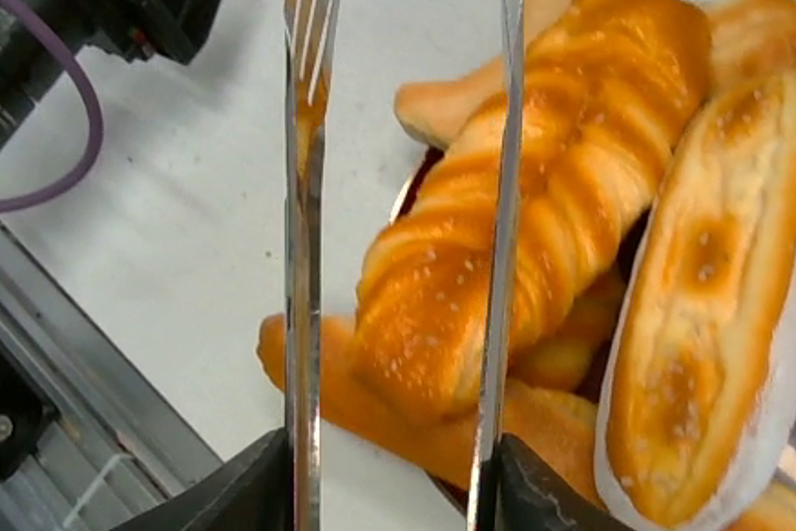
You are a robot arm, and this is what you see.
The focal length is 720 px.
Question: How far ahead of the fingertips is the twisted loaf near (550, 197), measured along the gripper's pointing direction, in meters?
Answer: 0.167 m.

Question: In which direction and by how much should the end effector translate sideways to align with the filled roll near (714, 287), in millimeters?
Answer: Right by 113 mm.

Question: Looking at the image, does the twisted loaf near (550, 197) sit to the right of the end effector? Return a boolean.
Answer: True

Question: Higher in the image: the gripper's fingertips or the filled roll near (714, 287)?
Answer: The filled roll near (714, 287).

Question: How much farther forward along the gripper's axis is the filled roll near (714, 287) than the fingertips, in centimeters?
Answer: 10.9 cm.

